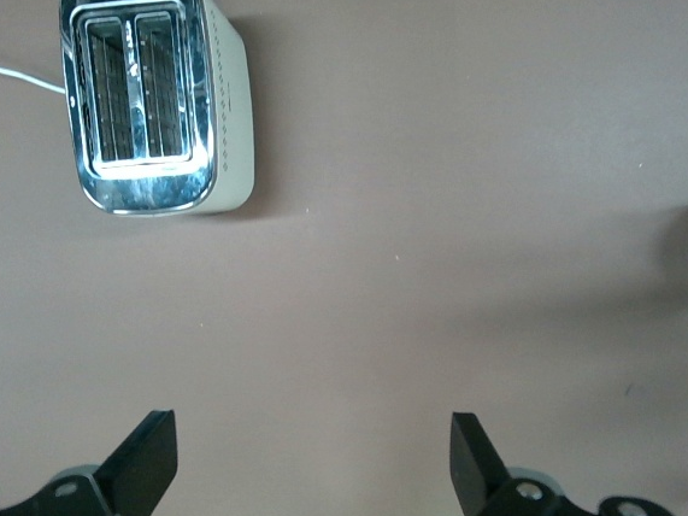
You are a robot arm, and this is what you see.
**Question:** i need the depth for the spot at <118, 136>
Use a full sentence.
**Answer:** Along the camera's viewing axis, the spot at <118, 136> is 51.2 cm out.

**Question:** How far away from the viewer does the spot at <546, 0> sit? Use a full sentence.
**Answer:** The spot at <546, 0> is at a depth of 60.1 cm.

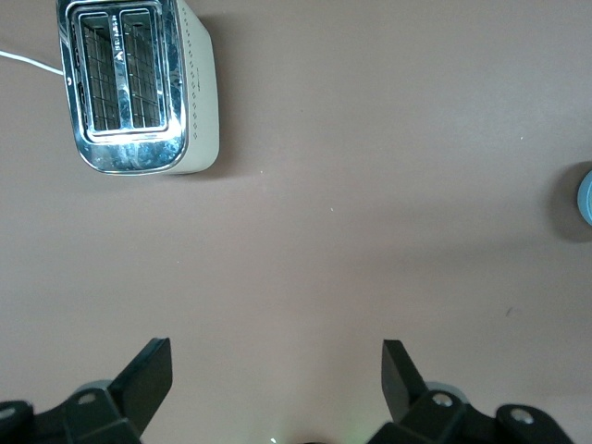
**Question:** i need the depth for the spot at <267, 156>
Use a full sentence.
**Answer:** Along the camera's viewing axis, the spot at <267, 156> is 62.3 cm out.

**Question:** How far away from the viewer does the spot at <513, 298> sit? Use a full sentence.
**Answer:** The spot at <513, 298> is at a depth of 63.9 cm.

